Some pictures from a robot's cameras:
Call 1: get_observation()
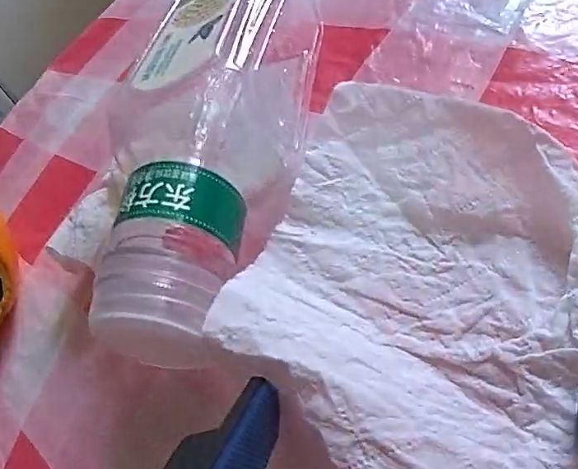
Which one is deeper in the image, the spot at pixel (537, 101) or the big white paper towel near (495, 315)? spot at pixel (537, 101)
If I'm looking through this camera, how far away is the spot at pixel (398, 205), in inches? 5.7
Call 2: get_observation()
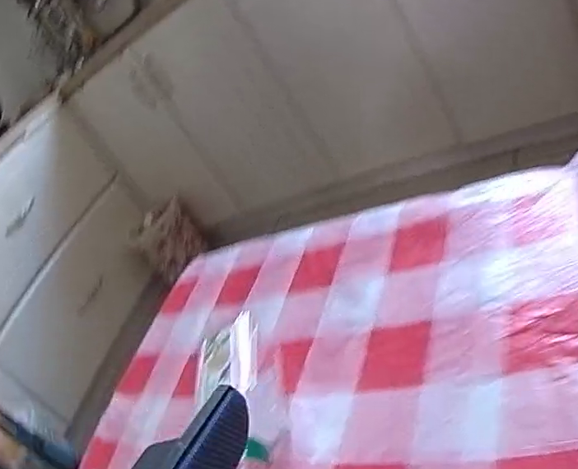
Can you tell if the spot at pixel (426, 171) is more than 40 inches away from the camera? Yes
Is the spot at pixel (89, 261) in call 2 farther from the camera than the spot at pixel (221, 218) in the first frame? Yes
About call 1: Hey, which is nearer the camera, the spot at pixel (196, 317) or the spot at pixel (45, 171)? spot at pixel (196, 317)
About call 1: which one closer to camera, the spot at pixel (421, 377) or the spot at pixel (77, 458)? spot at pixel (421, 377)
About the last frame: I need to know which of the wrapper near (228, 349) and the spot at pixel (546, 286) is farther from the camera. wrapper near (228, 349)
